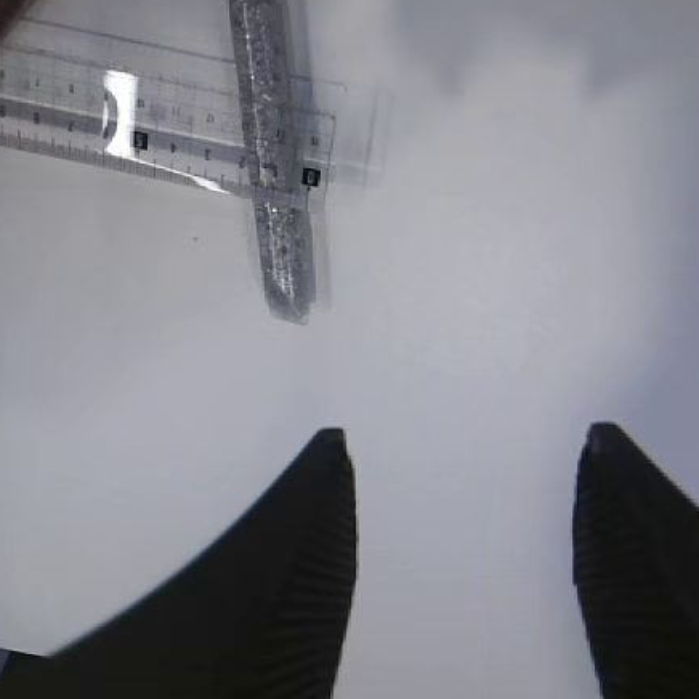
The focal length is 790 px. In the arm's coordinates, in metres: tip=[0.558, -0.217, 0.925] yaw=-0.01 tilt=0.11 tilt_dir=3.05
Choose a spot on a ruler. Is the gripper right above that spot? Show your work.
Ruler: at (132, 106)
Going straight down, the gripper lands at: (498, 197)
Gap right in the image ≈ -0.107 m
Gap up in the image ≈ 0.025 m
Image right, in the arm's axes = (cos(yaw), sin(yaw)) = (cos(-0.01), sin(-0.01)) = (1.000, -0.010)
Image up, in the arm's axes = (-sin(yaw), cos(yaw)) = (0.010, 1.000)
Move = gap right × image right + gap up × image up = -0.107 × (1.000, -0.010) + 0.025 × (0.010, 1.000) = (-0.107, 0.026) m
New position = tip + move = (0.558, -0.217) + (-0.107, 0.026) = (0.451, -0.191) m
Length of the move = √((-0.107)² + 0.026²) = 0.110 m
Lined up (within 0.02 m)? 0.110 ≥ 0.02, so no
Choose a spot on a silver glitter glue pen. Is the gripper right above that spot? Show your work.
Silver glitter glue pen: at (257, 13)
Going straight down, the gripper lands at: (498, 197)
Gap right in the image ≈ -0.067 m
Gap up in the image ≈ 0.051 m
Image right, in the arm's axes = (cos(yaw), sin(yaw)) = (cos(-0.01), sin(-0.01)) = (1.000, -0.010)
Image up, in the arm's axes = (-sin(yaw), cos(yaw)) = (0.010, 1.000)
Move = gap right × image right + gap up × image up = -0.067 × (1.000, -0.010) + 0.051 × (0.010, 1.000) = (-0.066, 0.052) m
New position = tip + move = (0.558, -0.217) + (-0.066, 0.052) = (0.492, -0.165) m
Length of the move = √((-0.066)² + 0.052²) = 0.084 m
Lined up (within 0.02 m)? 0.084 ≥ 0.02, so no
